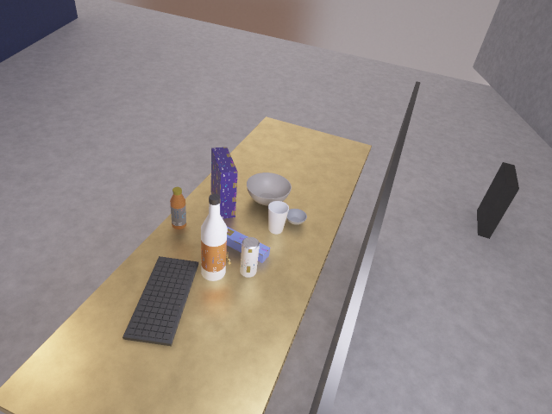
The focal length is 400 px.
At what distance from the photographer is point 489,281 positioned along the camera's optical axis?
2.304 m

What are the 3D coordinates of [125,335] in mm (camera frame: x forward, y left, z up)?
(1064, 398, -339)

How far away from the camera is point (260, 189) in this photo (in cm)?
163.9

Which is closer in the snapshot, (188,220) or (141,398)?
(141,398)

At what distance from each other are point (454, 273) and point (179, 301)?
175.0 centimetres

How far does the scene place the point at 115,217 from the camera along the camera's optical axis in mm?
2388

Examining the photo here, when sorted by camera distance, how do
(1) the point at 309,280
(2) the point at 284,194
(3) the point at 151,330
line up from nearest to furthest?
(3) the point at 151,330
(1) the point at 309,280
(2) the point at 284,194

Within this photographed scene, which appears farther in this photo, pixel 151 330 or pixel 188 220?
pixel 188 220

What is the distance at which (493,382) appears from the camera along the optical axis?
5.933 feet

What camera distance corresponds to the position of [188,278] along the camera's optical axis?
1.233m

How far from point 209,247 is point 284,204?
37.3 cm

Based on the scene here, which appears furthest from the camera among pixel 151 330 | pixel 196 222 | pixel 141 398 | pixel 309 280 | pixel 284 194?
pixel 284 194

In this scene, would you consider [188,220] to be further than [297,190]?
No

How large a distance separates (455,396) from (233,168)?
1.370 metres

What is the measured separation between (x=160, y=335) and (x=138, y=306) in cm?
12.3

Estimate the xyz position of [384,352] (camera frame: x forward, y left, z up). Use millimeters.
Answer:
(1870, -503, -675)

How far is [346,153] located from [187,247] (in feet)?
3.176

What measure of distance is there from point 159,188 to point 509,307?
2182 mm

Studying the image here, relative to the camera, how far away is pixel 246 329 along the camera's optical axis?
1.132 metres

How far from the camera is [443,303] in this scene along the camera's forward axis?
2141 millimetres

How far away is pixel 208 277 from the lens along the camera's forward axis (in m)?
1.248

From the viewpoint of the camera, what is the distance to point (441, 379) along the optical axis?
1794 mm

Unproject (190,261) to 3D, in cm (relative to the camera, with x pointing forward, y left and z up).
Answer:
(129.0, 27.5, -17.6)
